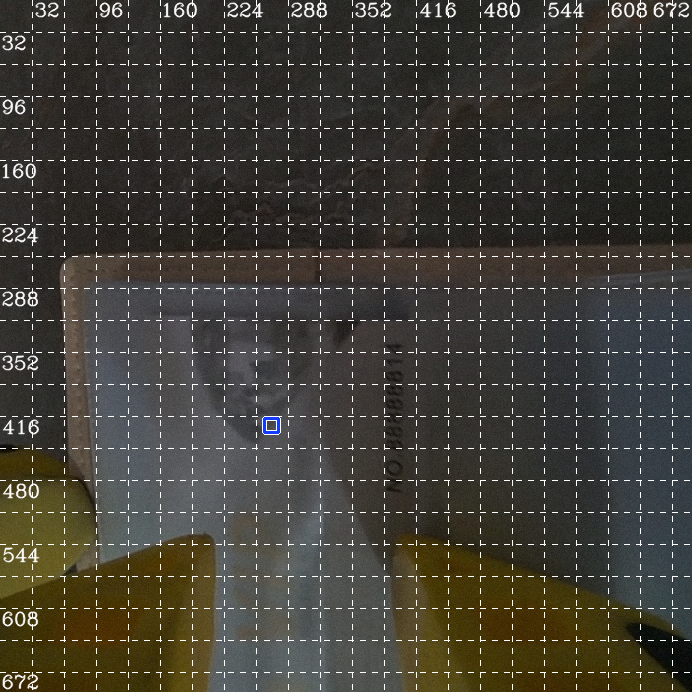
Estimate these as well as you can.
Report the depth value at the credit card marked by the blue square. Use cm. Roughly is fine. 10
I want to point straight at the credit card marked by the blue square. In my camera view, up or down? up
